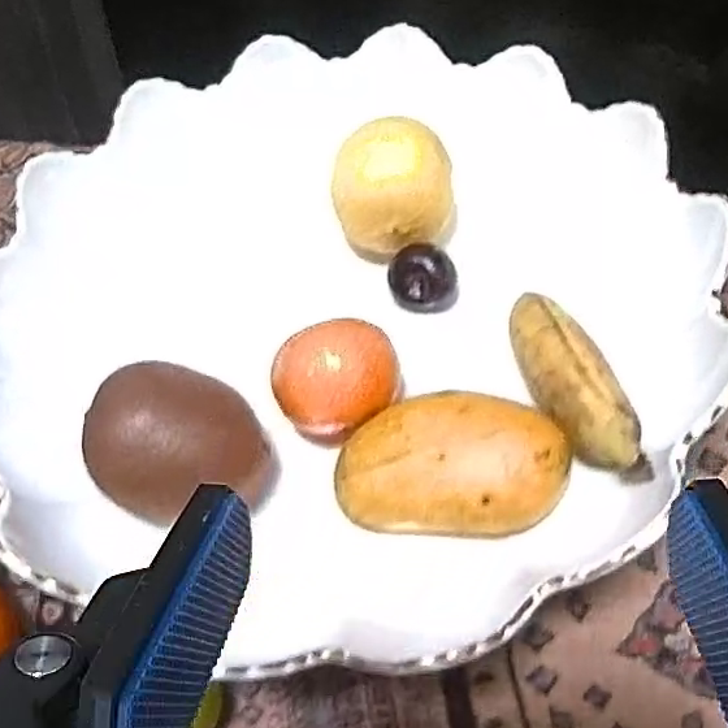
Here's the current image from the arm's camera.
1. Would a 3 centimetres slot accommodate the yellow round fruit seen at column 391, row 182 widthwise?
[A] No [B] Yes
[A] No
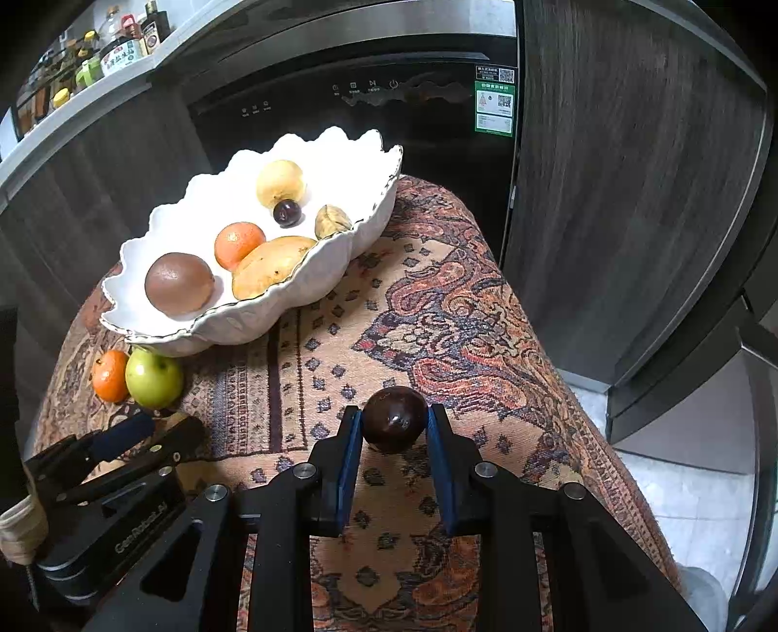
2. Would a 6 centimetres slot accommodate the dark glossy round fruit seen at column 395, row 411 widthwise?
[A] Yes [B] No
[A] Yes
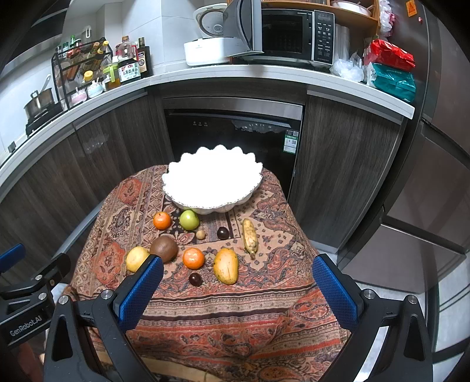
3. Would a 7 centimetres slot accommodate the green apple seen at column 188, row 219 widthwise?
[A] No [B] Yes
[B] Yes
